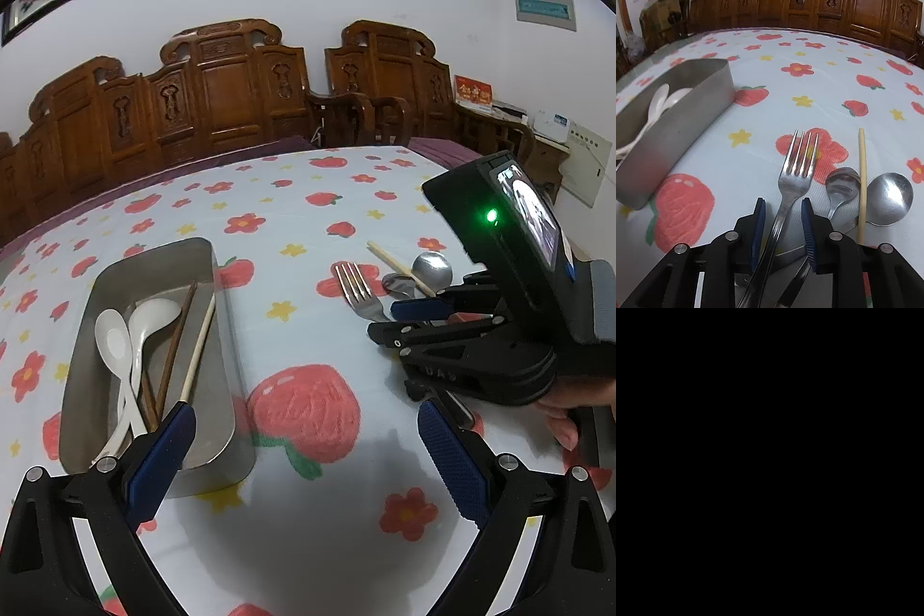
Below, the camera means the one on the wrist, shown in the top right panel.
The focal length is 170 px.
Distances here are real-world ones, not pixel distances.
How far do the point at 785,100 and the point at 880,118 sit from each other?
4.93 inches

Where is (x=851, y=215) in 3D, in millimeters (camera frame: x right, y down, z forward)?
(63, 48, 116)

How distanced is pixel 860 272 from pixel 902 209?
0.274ft

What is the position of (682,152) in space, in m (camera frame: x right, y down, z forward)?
(-0.095, -0.003, 0.169)

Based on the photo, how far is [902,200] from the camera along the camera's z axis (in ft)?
0.322

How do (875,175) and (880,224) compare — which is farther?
(875,175)

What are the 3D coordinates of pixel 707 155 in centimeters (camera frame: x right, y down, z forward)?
(-6.4, 0.2, 16.7)

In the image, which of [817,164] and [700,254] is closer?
[700,254]

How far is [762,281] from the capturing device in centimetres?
9.1

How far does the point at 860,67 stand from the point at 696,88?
29.8cm

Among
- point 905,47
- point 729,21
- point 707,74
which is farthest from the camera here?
point 729,21

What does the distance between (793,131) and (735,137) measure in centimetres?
6.1

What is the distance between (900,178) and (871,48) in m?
0.467

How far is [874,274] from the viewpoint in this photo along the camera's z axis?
2.03 inches

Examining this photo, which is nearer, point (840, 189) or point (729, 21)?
point (840, 189)

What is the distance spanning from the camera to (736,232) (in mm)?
81

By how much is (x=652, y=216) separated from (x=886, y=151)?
248 mm

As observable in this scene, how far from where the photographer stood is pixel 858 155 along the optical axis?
0.150m

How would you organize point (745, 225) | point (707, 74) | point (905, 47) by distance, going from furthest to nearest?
point (905, 47)
point (707, 74)
point (745, 225)

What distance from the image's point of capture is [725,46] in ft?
1.349

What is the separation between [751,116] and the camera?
0.196 metres

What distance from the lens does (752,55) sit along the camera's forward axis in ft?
1.089

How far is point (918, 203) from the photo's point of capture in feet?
0.360
